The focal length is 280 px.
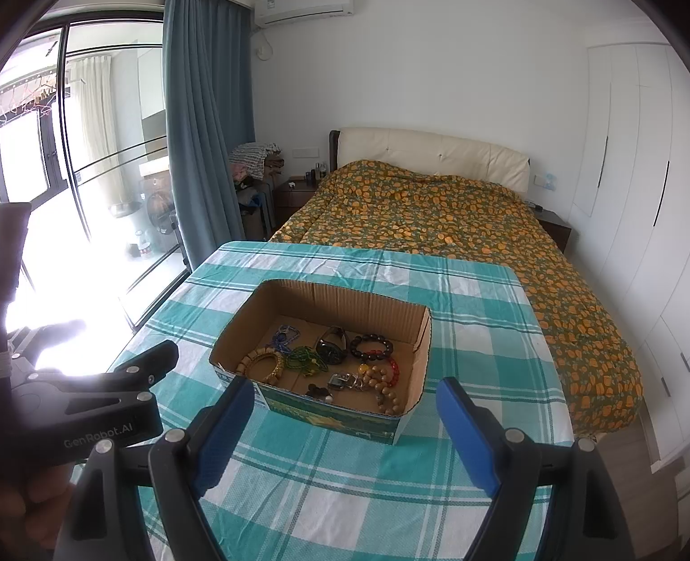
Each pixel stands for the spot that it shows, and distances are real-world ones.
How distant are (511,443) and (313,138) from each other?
262.0 centimetres

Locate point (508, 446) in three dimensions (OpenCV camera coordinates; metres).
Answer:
(0.058, 0.057, 0.071)

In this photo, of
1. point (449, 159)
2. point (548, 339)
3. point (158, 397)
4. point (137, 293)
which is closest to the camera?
point (158, 397)

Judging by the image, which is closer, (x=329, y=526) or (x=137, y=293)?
(x=329, y=526)

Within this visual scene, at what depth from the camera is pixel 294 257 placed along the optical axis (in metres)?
0.730

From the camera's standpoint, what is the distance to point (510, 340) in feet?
1.514

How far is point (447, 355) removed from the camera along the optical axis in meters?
0.446

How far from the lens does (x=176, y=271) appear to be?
1.956m

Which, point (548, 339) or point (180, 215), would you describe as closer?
point (548, 339)

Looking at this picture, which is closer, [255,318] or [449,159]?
[255,318]

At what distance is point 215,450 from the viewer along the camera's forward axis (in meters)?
0.078

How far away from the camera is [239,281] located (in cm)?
64.5

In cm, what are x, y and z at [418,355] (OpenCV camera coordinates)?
(11.7, 11.9, 41.7)

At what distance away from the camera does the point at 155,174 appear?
6.743ft

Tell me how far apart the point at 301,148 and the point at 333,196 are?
2.622ft

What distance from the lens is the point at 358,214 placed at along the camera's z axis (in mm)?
1718

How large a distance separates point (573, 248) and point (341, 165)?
7.579 feet

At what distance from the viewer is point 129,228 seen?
2269 millimetres

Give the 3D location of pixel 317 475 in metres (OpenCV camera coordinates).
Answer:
(-0.035, 0.247, 0.286)

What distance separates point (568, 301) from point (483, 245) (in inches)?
22.66

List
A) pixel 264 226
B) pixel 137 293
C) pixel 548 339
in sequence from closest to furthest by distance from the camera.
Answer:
pixel 548 339 < pixel 137 293 < pixel 264 226

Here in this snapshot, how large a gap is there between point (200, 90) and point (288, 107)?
3.237 ft

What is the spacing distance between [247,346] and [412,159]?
205.5cm
